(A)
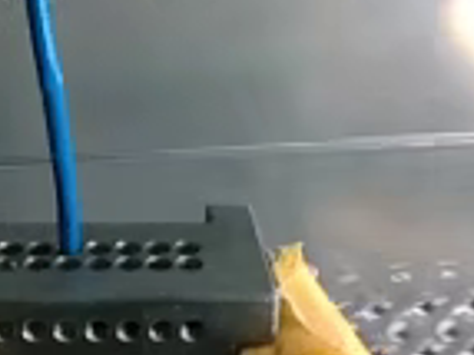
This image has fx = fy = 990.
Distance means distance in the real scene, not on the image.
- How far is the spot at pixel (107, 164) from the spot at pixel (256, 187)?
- about 61 mm
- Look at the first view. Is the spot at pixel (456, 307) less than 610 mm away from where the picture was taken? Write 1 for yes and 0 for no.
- 1
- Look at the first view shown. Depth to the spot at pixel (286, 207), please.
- about 416 mm
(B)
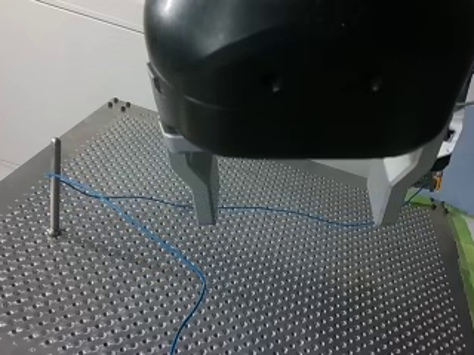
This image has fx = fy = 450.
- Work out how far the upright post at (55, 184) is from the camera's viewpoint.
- about 625 mm
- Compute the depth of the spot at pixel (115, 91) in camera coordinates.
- about 1594 mm
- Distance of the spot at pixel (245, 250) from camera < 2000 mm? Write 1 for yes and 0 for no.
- 1
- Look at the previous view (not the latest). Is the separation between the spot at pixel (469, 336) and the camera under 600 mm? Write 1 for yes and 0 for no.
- 1
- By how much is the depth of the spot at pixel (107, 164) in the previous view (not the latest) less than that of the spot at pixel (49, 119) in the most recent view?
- 1309 mm
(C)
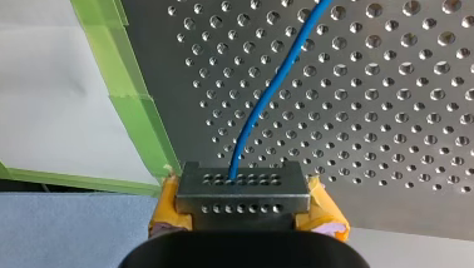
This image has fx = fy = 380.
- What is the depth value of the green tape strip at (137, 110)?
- about 349 mm
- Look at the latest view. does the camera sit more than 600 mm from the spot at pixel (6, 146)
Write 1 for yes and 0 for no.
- 0
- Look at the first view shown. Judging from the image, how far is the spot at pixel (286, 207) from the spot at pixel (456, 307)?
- about 81 mm
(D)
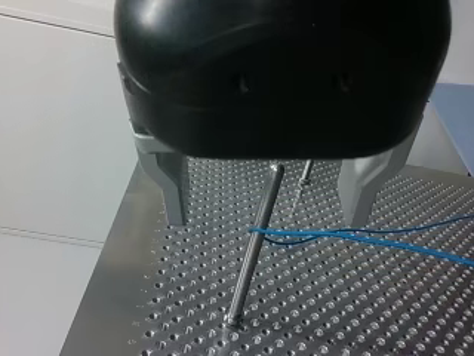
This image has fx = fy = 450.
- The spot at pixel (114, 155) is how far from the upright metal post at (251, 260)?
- about 1060 mm
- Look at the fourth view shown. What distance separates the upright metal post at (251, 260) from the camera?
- about 365 mm
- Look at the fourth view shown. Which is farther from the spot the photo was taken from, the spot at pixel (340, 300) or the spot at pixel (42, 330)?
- the spot at pixel (42, 330)
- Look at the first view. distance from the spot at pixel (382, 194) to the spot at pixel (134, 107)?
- about 107 mm
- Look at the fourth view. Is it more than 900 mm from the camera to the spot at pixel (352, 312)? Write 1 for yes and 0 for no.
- 0
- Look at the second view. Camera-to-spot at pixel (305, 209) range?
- about 875 mm
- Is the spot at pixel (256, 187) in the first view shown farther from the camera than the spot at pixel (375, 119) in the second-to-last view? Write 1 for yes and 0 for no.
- 1
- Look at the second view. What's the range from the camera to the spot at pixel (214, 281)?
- about 656 mm
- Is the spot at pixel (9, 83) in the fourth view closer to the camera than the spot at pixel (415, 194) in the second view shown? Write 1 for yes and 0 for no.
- 0
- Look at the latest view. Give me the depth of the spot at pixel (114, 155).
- about 1346 mm
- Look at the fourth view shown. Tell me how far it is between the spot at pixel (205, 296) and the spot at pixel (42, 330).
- about 921 mm
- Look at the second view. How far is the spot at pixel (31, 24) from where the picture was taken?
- about 1534 mm
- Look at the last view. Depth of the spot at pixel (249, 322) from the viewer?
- about 402 mm
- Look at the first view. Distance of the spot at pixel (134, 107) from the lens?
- about 400 mm
